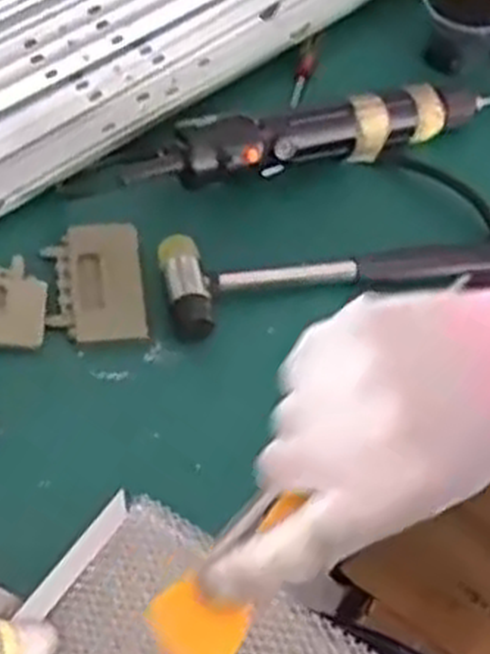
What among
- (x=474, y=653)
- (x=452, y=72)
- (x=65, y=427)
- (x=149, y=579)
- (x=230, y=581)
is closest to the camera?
(x=230, y=581)

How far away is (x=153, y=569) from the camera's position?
1.480 ft

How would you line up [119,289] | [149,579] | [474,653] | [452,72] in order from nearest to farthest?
[149,579]
[119,289]
[452,72]
[474,653]

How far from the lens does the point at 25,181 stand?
0.592 m

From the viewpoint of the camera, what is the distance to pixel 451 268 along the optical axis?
60.0cm

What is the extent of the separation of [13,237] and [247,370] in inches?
6.44

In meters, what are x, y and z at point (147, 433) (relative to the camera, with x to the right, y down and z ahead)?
(-0.053, 0.058, 0.524)

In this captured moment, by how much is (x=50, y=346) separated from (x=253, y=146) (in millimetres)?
172

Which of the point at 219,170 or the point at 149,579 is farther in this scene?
the point at 219,170

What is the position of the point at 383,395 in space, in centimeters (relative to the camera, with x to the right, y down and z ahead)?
(5.0, 2.5, 35.9)

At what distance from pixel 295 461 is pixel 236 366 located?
0.190 m

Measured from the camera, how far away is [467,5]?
27.77 inches

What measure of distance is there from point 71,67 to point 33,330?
18.0cm

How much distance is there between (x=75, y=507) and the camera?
0.503m

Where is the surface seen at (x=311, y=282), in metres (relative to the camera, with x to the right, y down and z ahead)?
(0.039, -0.026, 0.583)

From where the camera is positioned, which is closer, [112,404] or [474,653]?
[112,404]

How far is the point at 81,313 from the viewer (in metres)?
0.564

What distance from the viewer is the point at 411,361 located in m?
0.365

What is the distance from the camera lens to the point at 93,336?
55.5 cm

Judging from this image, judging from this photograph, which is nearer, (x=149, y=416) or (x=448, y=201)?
(x=149, y=416)

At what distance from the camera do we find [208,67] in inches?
25.98

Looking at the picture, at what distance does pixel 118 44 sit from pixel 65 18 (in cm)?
3.9

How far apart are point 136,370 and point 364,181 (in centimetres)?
21.9
